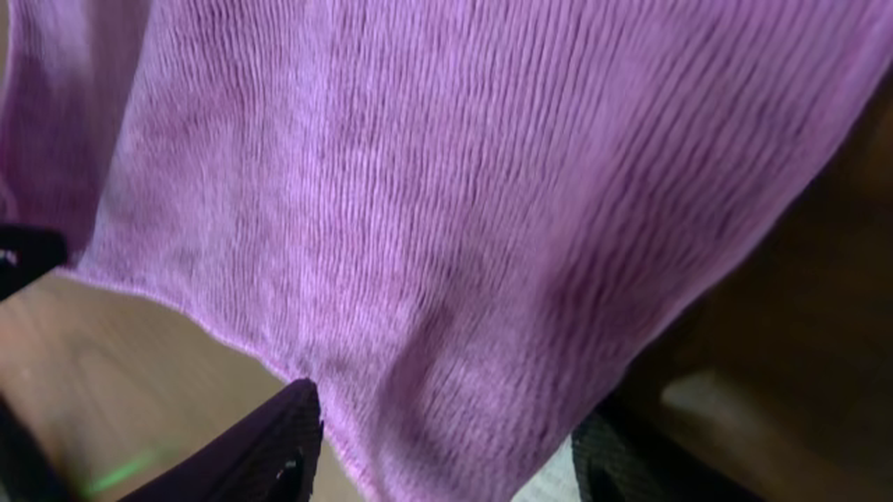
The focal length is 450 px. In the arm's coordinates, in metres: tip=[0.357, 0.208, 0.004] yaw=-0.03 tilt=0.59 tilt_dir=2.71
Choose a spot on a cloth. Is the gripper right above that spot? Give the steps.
Cloth: pixel (436, 188)
Where the gripper would land: (468, 391)
Gap right in the image ≈ -0.011 m
Gap up in the image ≈ 0.046 m
Image right, in the arm's axes = (cos(yaw), sin(yaw)) = (cos(-0.03), sin(-0.03)) = (1.000, -0.030)
Image up, in the arm's axes = (-sin(yaw), cos(yaw)) = (0.030, 1.000)
Move = gap right × image right + gap up × image up = -0.011 × (1.000, -0.030) + 0.046 × (0.030, 1.000) = (-0.010, 0.046) m
Goal = tip + move = (0.357, 0.208) + (-0.010, 0.046) = (0.347, 0.254) m
Distance to move = √((-0.010)² + 0.046²) = 0.047 m
Lined up (within 0.02 m)? 0.047 ≥ 0.02, so no
